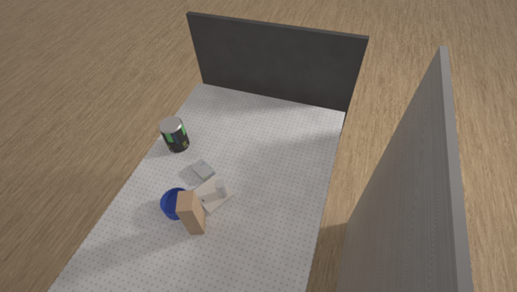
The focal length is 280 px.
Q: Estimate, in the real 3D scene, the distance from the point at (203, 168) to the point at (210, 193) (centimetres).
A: 8.6 centimeters
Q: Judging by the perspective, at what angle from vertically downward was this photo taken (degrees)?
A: 38 deg
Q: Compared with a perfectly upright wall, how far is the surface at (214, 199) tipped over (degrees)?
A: 90 deg
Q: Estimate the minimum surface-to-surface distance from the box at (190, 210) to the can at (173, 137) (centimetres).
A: 23.9 centimeters
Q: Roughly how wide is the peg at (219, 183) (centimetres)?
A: 2.7 centimeters
